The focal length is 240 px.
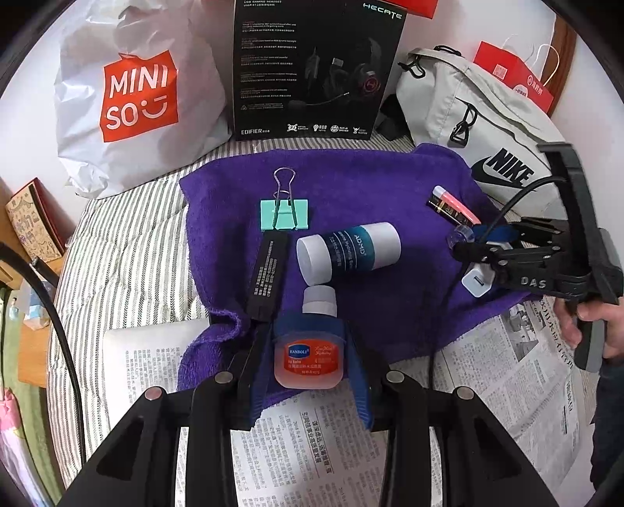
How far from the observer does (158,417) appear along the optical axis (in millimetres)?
53

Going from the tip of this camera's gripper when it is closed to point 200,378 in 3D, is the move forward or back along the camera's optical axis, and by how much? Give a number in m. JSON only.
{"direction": "back", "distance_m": 0.019}

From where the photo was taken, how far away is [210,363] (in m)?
0.12

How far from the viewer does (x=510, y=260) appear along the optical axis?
0.14m

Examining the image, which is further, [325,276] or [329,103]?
[329,103]

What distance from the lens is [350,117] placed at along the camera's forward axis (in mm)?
296

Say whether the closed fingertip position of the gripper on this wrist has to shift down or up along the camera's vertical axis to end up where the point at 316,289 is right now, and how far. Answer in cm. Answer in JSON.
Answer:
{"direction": "up", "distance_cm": 2.2}

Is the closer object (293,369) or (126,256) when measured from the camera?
(293,369)

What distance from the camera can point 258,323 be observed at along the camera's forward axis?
0.16 metres

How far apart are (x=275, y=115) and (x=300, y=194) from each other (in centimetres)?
14.1

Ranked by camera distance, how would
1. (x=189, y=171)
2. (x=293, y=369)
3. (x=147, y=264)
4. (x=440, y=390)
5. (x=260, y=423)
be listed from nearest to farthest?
(x=293, y=369), (x=260, y=423), (x=440, y=390), (x=147, y=264), (x=189, y=171)

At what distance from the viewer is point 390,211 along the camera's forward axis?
0.791 ft

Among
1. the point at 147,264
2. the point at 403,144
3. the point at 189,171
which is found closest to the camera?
the point at 147,264

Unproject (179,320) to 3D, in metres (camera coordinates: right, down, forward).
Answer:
(-0.100, 0.038, 0.164)

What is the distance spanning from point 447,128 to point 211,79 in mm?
313

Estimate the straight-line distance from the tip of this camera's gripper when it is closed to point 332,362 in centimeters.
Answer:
2.8

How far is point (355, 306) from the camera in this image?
180 millimetres

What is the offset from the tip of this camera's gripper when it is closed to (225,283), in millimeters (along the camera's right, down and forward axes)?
(-55, -27, 22)

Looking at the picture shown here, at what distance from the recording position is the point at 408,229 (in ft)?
0.76

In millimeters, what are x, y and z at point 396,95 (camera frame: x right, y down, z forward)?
(151, -303, 311)

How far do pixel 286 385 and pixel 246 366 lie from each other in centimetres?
3.3

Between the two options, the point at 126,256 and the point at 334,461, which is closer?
the point at 334,461

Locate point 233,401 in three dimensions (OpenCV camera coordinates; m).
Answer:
(-0.026, 0.044, 0.070)

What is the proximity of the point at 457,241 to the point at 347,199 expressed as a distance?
0.13 m

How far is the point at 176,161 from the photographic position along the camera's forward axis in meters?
0.23

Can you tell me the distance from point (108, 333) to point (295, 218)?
0.19 m

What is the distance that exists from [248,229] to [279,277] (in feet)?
0.20
